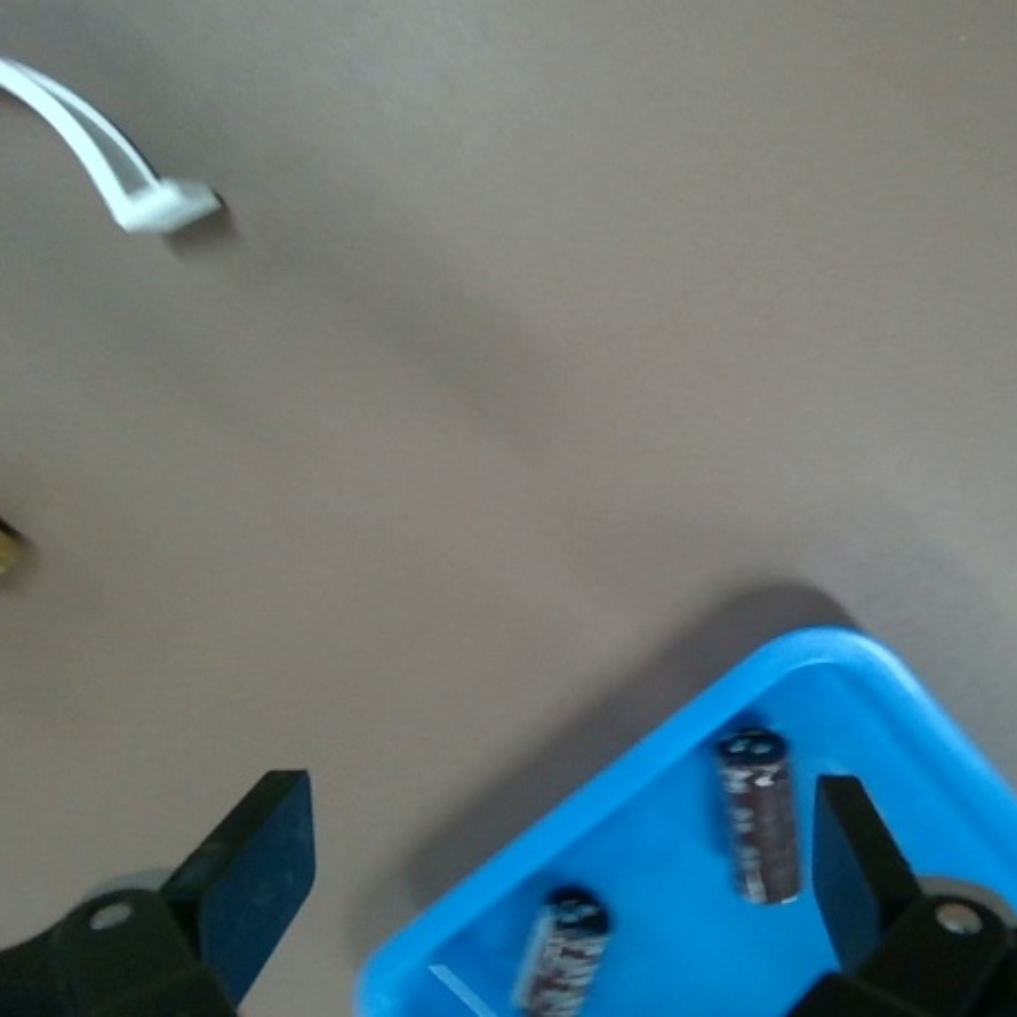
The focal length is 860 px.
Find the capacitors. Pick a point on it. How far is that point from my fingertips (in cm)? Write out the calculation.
Where the fingertips would meet: at (563, 820), depth ≈ 16.4 cm
Capacitors: at (562, 952), depth ≈ 33.3 cm
Ahead = object depth − fingertip depth = 33.3 − 16.4 = 16.9 cm
Right of the fingertips ≈ -1.1 cm
Down from the fingertips ≈ 11.6 cm
Total distance = √(ahead² + right² + down²) = √(16.9² + (-1.1)² + 11.6²) = 20.5 cm
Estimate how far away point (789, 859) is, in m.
0.326
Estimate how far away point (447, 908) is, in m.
0.330
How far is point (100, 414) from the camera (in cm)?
32.4
